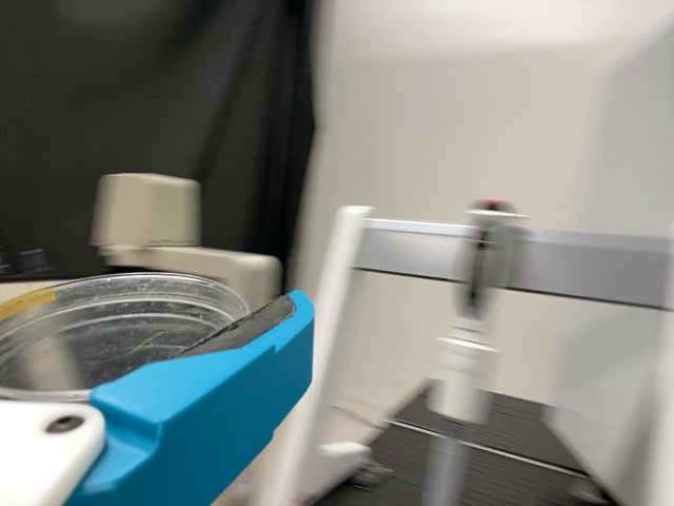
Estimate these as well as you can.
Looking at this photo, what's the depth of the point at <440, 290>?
105 centimetres
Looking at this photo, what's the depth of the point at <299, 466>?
41 centimetres
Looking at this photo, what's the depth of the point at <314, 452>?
43 centimetres
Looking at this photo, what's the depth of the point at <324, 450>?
45 centimetres
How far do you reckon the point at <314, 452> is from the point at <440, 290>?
68 centimetres
